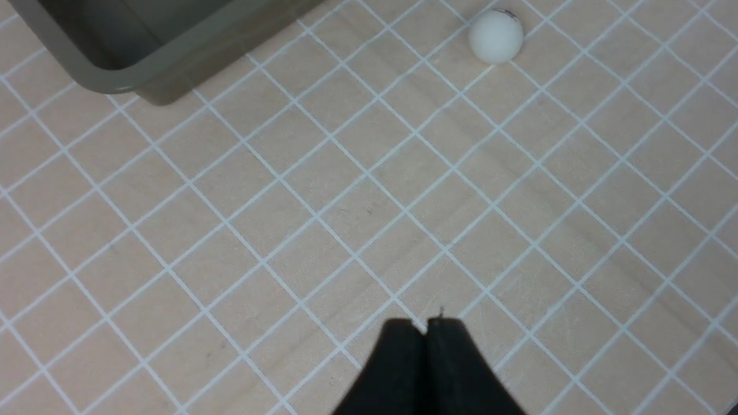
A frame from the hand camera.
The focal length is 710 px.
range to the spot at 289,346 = 46.3cm.
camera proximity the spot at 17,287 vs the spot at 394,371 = The spot at 394,371.
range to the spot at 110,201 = 50.1cm.
